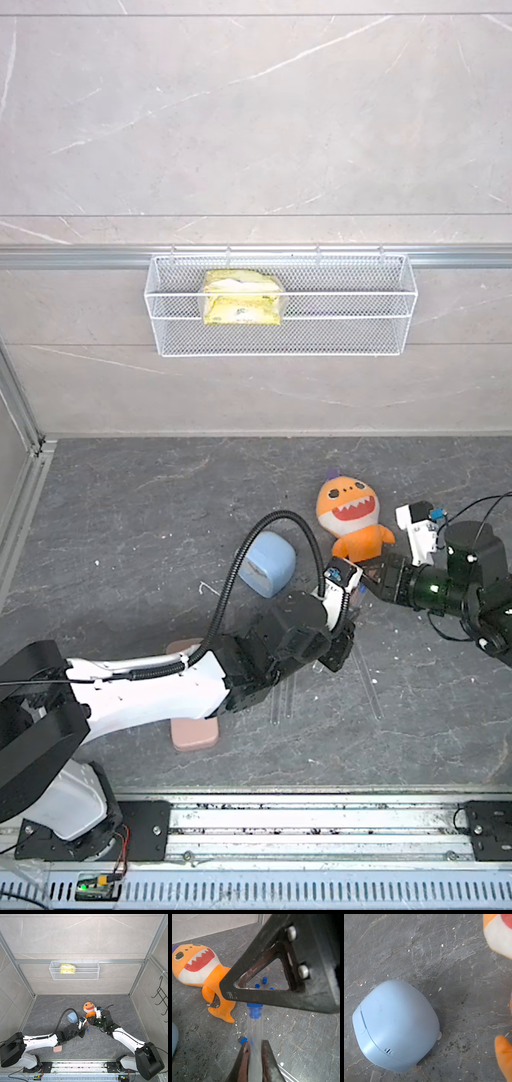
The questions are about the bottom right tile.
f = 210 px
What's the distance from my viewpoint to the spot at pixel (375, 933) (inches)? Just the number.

19.8

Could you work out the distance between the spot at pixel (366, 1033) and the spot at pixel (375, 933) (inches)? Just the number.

12.9

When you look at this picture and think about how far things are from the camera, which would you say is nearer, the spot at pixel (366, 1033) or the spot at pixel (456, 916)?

spot at pixel (366, 1033)

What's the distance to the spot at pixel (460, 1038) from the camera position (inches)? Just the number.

10.7

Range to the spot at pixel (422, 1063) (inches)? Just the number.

11.4

